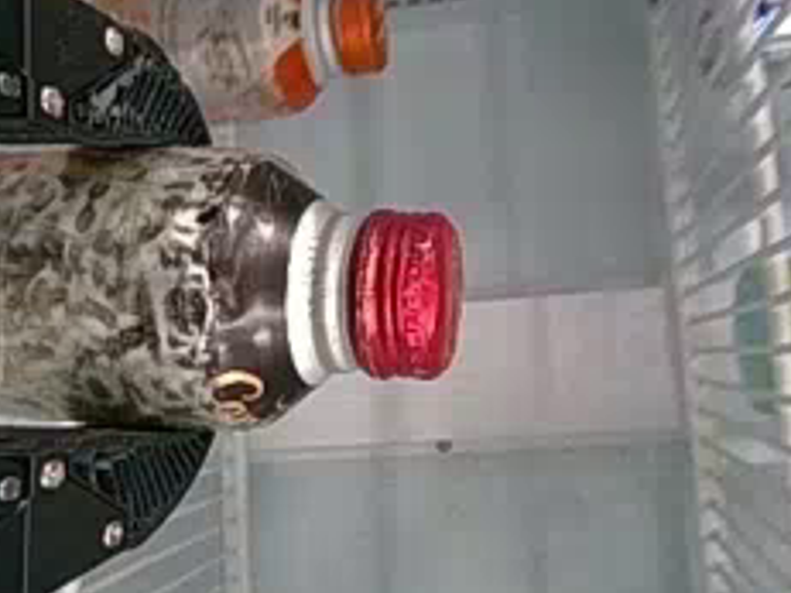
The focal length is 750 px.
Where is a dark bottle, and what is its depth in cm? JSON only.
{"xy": [142, 289], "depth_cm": 13.8}
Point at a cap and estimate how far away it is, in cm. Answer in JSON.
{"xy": [361, 18], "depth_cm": 32.6}
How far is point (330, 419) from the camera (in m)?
0.469
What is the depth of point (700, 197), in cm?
41.4
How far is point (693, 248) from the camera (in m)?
0.424
